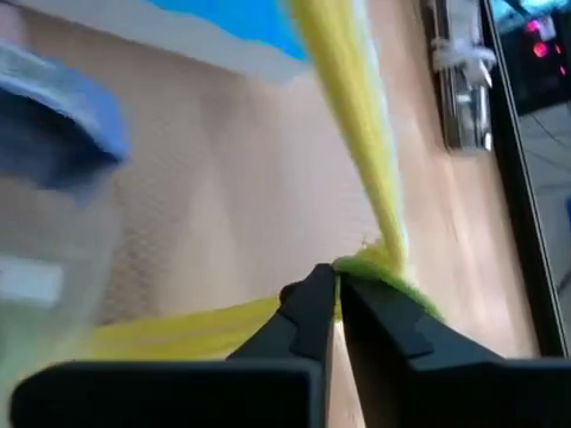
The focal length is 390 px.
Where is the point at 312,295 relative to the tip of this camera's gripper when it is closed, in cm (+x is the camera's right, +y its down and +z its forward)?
(-1.0, -0.2, -2.8)

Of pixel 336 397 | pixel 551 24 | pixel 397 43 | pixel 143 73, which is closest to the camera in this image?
pixel 143 73

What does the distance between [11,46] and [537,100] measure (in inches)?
103.65

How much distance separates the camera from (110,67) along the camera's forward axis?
0.14 metres

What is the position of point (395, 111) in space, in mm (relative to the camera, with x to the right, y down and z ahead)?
(77, -72, 265)

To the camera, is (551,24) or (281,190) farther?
(551,24)

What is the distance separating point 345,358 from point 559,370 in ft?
0.59

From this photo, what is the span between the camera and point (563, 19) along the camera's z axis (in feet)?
6.67

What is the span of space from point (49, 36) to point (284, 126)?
0.10 m

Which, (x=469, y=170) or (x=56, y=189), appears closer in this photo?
(x=56, y=189)

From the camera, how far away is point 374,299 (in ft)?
0.26

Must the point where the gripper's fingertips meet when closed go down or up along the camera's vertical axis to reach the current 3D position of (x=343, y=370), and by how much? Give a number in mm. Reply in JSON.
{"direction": "down", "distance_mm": 63}

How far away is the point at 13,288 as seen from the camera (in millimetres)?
116

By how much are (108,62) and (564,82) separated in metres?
2.58

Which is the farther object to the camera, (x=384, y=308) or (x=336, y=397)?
(x=336, y=397)

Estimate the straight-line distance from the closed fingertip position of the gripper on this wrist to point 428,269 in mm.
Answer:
179

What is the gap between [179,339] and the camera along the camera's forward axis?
14.3 cm

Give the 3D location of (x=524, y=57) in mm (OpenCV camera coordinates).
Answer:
(1392, -912, 2152)

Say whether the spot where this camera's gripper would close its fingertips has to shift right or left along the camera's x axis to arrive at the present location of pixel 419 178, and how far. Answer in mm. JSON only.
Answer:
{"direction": "right", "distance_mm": 81}

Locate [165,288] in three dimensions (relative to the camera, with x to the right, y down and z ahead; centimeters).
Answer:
(-4.4, 2.8, 14.5)

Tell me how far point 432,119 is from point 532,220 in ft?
0.56

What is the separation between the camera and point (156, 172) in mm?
149

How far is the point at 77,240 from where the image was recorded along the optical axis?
12.9 centimetres

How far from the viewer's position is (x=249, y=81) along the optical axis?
0.18 m

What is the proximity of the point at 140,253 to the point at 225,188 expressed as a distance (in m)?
0.04

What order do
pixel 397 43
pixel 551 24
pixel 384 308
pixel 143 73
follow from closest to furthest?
pixel 384 308 < pixel 143 73 < pixel 397 43 < pixel 551 24

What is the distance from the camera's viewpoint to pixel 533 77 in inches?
84.18
